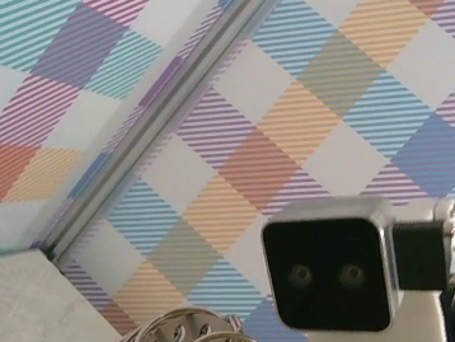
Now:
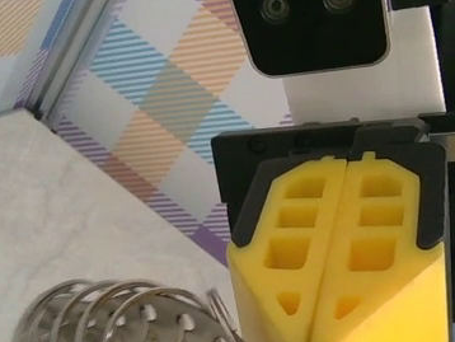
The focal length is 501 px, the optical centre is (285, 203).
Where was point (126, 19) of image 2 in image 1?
[148, 179]
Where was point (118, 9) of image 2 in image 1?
[143, 170]
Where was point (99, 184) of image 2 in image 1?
[96, 328]
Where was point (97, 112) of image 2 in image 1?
[106, 259]
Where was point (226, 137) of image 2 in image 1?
moved
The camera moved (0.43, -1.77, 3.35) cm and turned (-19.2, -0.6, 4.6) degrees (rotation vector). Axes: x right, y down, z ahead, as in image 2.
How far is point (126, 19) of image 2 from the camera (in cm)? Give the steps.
In image 1: (148, 179)
Lens distortion: small
Corrected for the turn = (148, 179) rotated by (19.2, 0.6, -4.6) degrees = (135, 14)
Shift in x = 135 - 126 = 9 px, too small to triangulate
Estimated depth ≈ 67.7 cm
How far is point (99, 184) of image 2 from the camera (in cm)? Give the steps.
In image 1: (96, 328)
Lens distortion: small
Corrected for the turn = (96, 328) rotated by (19.2, 0.6, -4.6) degrees = (111, 172)
Shift in x = 111 - 99 = 12 px
Pixels from centre = 111 - 285 = -174 px
Depth = (focal length * move right - pixels from centre * move ahead) / shift = (501 * 0.43 - (-174) * 3.35) / 12 = (215.43 - (-582.9)) / 12 = 798.33 / 12 = 66.5 cm
